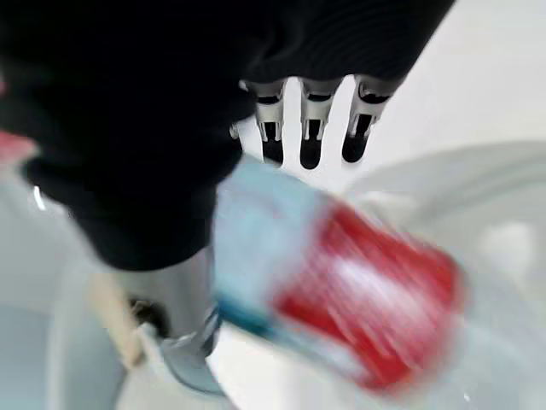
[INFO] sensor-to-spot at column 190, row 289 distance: 0.073 m
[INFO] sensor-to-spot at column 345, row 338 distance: 0.099 m
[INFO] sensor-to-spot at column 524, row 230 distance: 0.191 m
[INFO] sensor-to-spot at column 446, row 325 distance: 0.094 m
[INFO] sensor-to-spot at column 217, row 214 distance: 0.110 m
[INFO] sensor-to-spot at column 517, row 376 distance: 0.186 m
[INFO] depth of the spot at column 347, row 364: 0.099 m
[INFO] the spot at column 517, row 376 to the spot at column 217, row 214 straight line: 0.240 m
